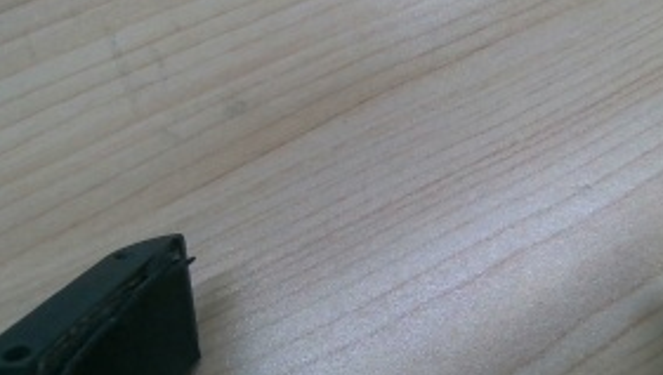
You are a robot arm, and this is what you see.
What's the depth to pixel (317, 336)?
A. 84.2cm
B. 9.7cm
C. 20.0cm
D. 41.0cm
B. 9.7cm

What is the distance between the camera and pixel (491, 352)?
A. 9.2cm
B. 31.8cm
C. 59.3cm
D. 17.1cm
A. 9.2cm

distance from camera to pixel (145, 196)?
A. 11.6cm
B. 7.3cm
C. 18.3cm
D. 4.6cm
A. 11.6cm

Which of pixel (520, 333) and pixel (60, 237) is at the front, depth-wise?
A. pixel (520, 333)
B. pixel (60, 237)
A. pixel (520, 333)

i need the depth for pixel (3, 272)
A. 11.1cm
B. 5.1cm
C. 24.0cm
D. 51.8cm
A. 11.1cm

How far does the camera sit from pixel (376, 137)?
A. 19.5cm
B. 11.7cm
B. 11.7cm

